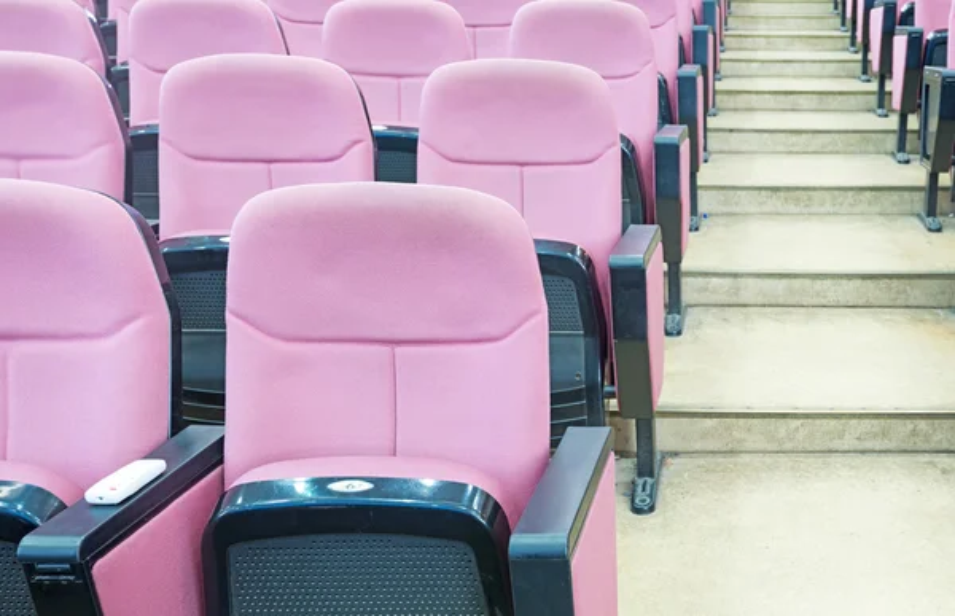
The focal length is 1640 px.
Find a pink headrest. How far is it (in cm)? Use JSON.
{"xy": [381, 266], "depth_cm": 267.2}
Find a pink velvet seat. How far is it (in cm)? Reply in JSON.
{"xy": [529, 145], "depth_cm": 353.6}
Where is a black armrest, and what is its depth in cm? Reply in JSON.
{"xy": [121, 518], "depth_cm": 246.1}
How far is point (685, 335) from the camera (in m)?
4.30
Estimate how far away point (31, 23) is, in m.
4.61
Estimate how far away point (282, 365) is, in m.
2.71
